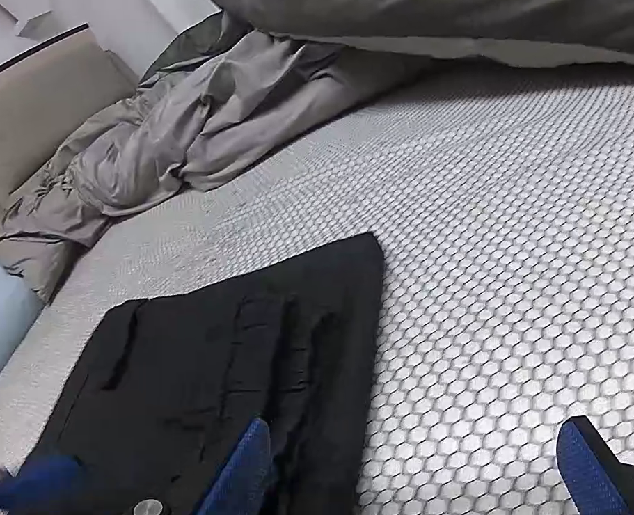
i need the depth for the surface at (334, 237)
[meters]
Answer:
0.355 meters or so.
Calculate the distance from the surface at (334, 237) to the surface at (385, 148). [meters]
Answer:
~0.151 meters
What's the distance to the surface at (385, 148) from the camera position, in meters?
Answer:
It's about 0.450 meters away.
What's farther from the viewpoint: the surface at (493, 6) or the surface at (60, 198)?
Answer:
Probably the surface at (60, 198).
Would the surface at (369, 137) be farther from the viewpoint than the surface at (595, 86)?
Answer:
yes
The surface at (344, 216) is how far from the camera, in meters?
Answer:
0.378 meters.
